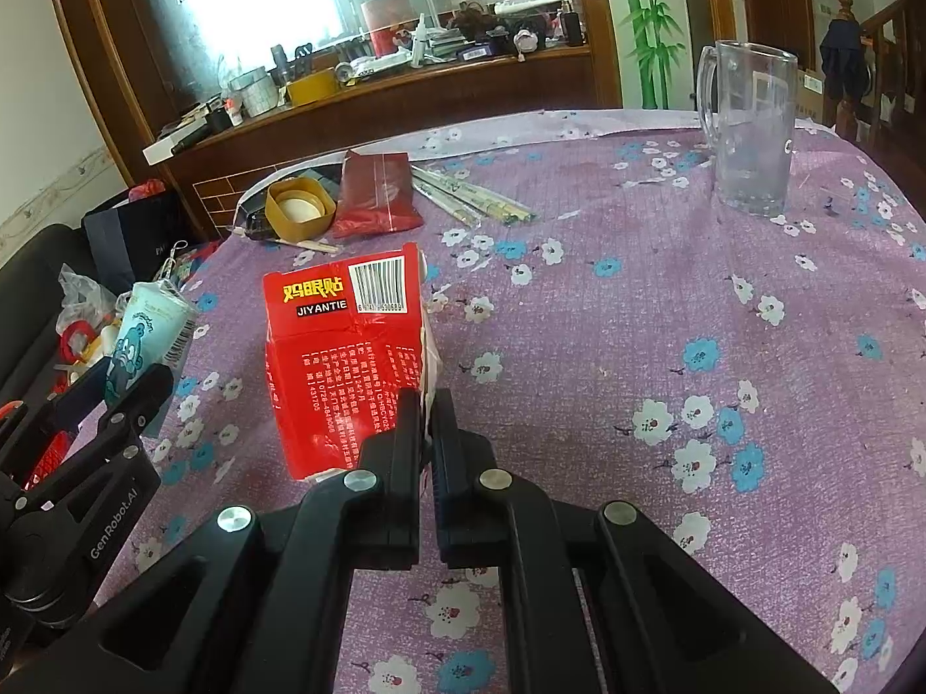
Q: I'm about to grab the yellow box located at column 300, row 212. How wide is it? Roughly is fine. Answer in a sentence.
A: To grasp the yellow box located at column 300, row 212, the gripper must open about 7 centimeters.
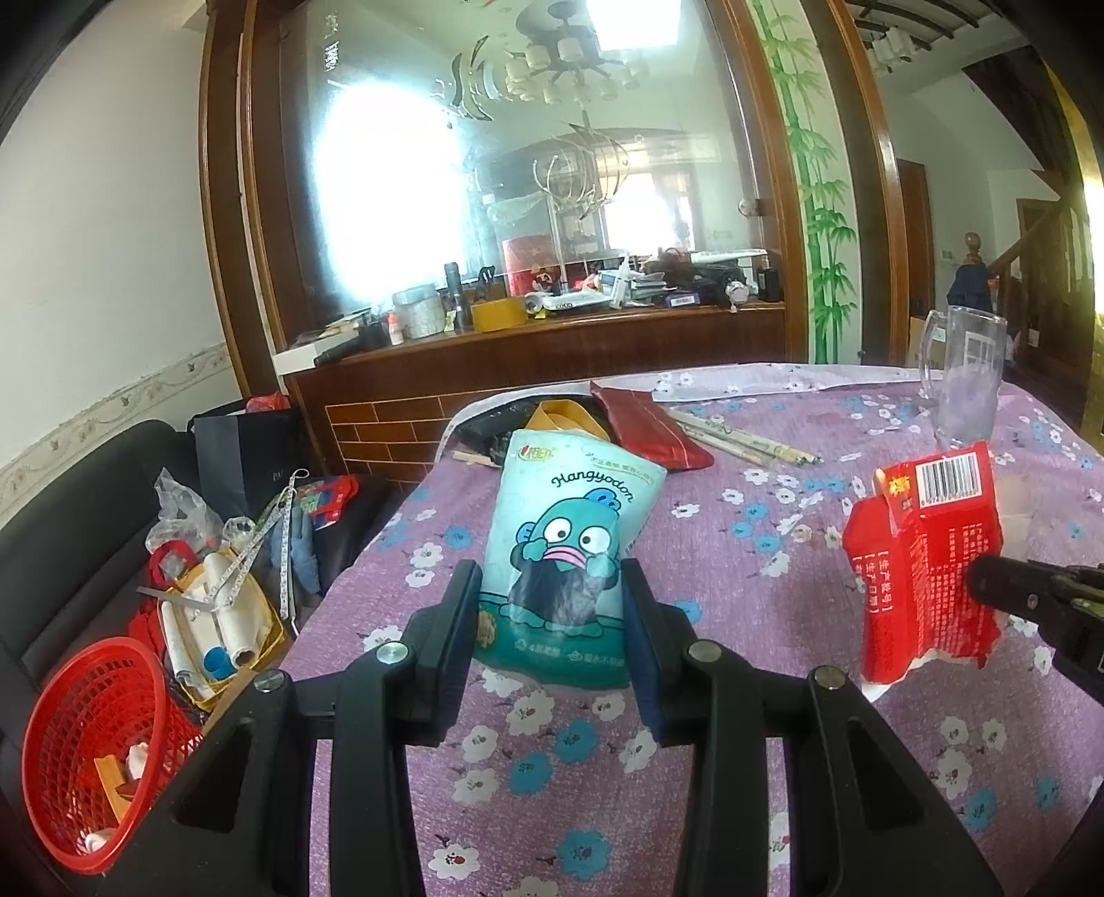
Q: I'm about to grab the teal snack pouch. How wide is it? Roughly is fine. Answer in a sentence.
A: To grasp the teal snack pouch, the gripper must open about 4 centimeters.
